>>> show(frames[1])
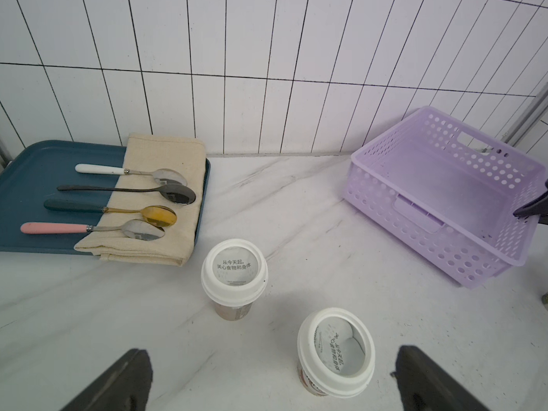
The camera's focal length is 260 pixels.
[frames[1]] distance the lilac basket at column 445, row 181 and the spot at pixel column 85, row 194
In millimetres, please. A string stretched from the lilac basket at column 445, row 181 to the spot at pixel column 85, row 194 would measure 686 mm.
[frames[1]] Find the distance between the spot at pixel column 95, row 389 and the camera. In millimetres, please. Seen from the camera, the spot at pixel column 95, row 389 lies at a depth of 69 mm.
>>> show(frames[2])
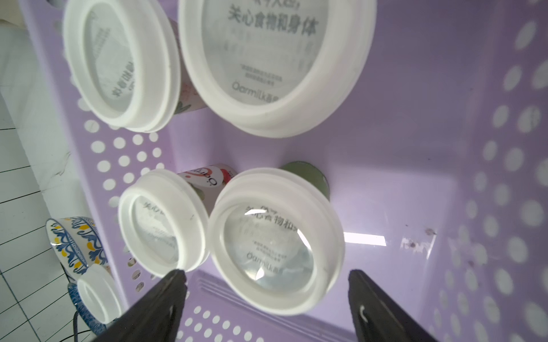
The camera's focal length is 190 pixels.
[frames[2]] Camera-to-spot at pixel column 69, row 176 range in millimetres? From the lens, the spot at pixel column 69, row 176 is about 346 mm away.
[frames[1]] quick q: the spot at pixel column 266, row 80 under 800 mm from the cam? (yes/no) yes
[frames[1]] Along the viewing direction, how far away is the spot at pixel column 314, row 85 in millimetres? Along the camera's viewing axis, the spot at pixel column 314, row 85 is 515 mm out.
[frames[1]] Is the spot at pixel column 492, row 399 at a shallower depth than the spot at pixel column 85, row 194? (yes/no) yes
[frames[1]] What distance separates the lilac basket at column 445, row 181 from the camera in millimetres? The camera is separated from the lilac basket at column 445, row 181 by 579 mm.
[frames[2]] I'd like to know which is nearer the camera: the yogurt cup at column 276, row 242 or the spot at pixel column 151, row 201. Comparing the yogurt cup at column 276, row 242 with the spot at pixel column 151, row 201, the nearer to the camera is the yogurt cup at column 276, row 242.
